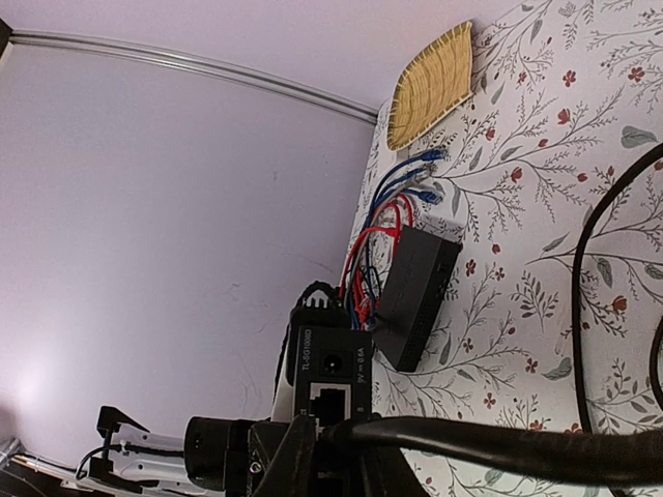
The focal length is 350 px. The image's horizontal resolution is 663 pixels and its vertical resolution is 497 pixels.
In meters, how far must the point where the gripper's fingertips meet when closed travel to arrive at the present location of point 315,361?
0.02

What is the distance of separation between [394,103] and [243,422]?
533 millimetres

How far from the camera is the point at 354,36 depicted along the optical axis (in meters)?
0.50

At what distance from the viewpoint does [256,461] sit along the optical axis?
0.17 metres

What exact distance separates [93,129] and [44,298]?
1.261ft

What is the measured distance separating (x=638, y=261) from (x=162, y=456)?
440 mm

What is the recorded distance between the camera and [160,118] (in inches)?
25.64

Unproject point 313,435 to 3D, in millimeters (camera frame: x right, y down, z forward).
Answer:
(-5, 45, 77)

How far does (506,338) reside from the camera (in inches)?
10.78

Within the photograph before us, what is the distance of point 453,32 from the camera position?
405mm

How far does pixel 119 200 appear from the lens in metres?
0.64

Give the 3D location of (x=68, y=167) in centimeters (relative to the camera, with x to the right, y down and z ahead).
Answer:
(-56.5, -17.0, 59.5)

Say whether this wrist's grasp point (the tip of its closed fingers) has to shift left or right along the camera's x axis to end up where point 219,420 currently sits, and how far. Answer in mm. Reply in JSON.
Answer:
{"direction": "left", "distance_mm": 97}

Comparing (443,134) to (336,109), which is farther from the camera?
(336,109)

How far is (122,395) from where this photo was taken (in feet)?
2.13

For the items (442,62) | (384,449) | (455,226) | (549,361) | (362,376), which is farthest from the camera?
(442,62)

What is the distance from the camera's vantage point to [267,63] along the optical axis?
65.3 centimetres

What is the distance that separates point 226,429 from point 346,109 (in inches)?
27.20

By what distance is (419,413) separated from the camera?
361 mm

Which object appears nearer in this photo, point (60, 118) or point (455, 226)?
point (455, 226)

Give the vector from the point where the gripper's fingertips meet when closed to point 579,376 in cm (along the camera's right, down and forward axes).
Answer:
(16.5, 3.5, 9.4)

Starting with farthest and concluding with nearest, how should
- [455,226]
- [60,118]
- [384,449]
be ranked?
1. [60,118]
2. [455,226]
3. [384,449]

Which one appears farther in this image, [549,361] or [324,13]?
[324,13]

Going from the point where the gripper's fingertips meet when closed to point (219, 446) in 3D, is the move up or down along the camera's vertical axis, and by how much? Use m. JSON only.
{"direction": "down", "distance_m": 0.105}

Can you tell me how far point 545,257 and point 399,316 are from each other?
0.656 feet

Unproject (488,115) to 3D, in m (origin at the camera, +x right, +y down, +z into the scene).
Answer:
(0.179, -0.152, 0.362)

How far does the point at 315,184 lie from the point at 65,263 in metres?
0.58
